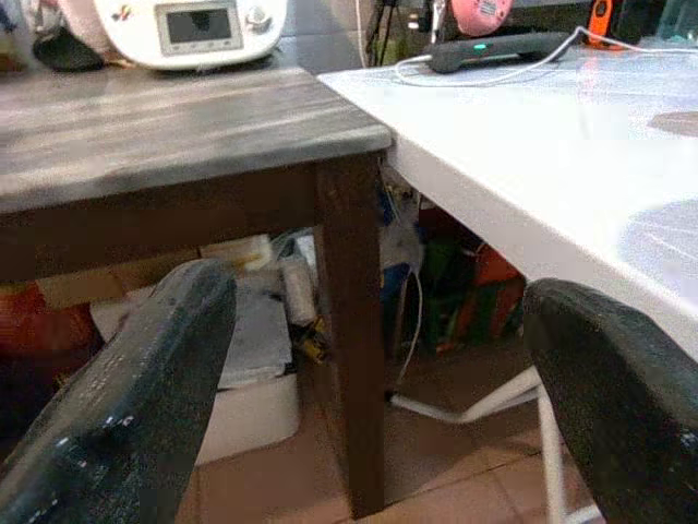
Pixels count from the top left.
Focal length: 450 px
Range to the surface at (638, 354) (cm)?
Around 6.6 centimeters.
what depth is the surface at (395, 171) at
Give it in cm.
Around 40.8 centimeters.
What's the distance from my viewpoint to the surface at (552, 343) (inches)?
Around 3.5 inches.
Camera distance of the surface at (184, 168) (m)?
Around 0.348 meters.
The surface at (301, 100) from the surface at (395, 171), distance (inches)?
Around 6.5 inches.
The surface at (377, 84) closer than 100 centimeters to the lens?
Yes.
